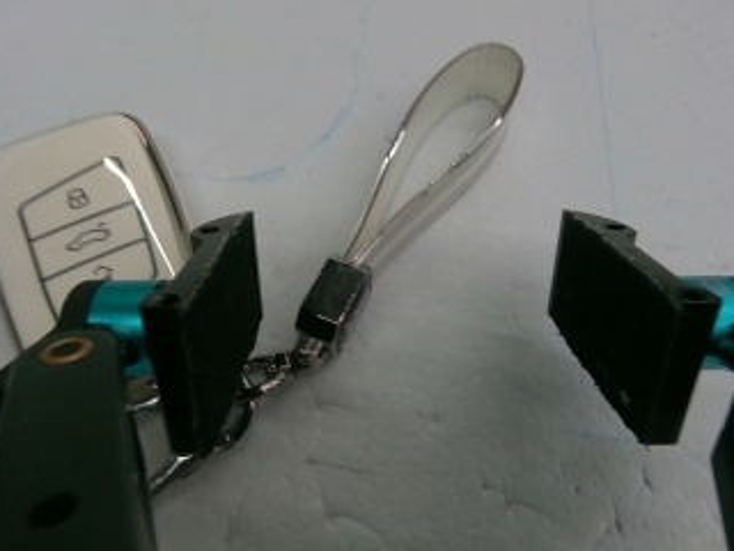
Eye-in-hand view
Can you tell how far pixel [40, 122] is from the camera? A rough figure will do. 13 cm
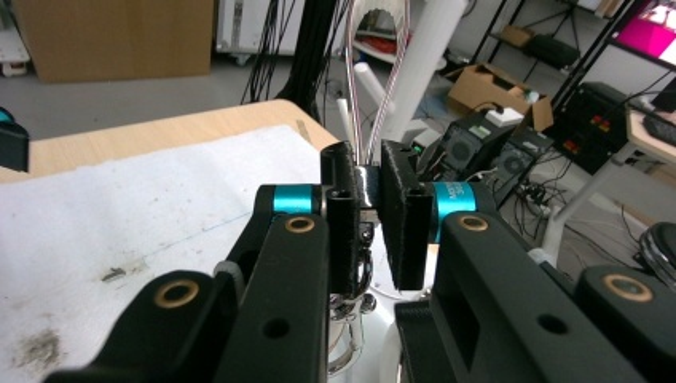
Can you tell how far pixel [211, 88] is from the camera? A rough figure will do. 178 cm
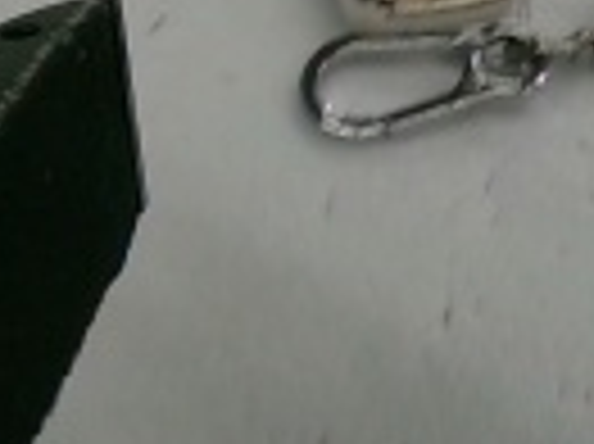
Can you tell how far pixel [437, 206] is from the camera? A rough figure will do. 17 cm
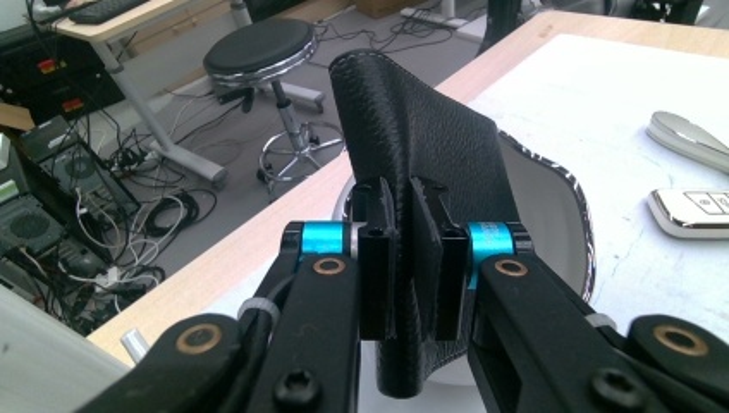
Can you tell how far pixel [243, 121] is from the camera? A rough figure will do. 177 cm
